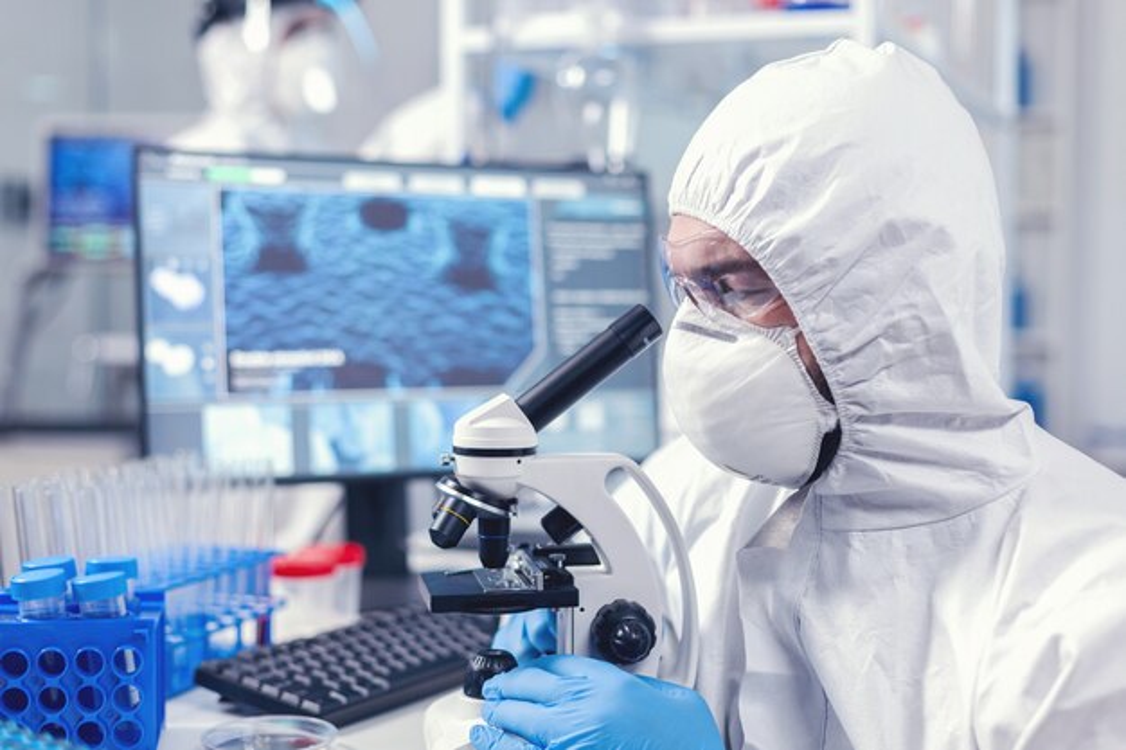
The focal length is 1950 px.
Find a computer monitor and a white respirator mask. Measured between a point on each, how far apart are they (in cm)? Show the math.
Computer monitor: pixel (378, 306), depth ≈ 176.3 cm
White respirator mask: pixel (745, 398), depth ≈ 134.0 cm
Gap in the image plane ≈ 30.3 cm
Depth gap = 176.3 - 134.0 = 42.3 cm
Distance = sqrt(gap in the image plane^2 + depth gap^2) = sqrt(30.3^2 + 42.3^2) = 52.0 cm
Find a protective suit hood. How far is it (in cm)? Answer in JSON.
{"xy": [875, 272], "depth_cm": 131.4}
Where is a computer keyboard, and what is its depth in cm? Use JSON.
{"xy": [355, 666], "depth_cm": 147.0}
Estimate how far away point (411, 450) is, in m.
1.76
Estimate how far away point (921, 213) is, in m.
1.31
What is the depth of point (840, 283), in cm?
131.4
